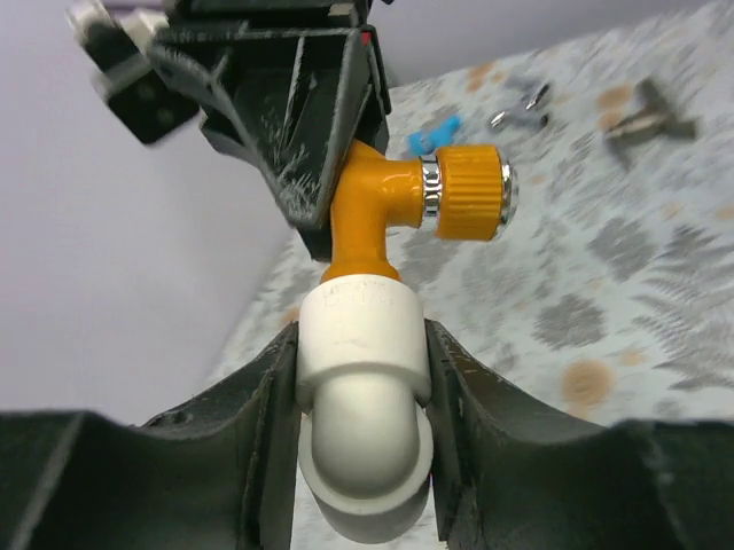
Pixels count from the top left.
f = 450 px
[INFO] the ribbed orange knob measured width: 0.021 m
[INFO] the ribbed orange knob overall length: 0.033 m
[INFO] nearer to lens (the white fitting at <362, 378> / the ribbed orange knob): The white fitting
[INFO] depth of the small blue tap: 0.662 m
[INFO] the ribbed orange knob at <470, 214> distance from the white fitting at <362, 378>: 0.077 m
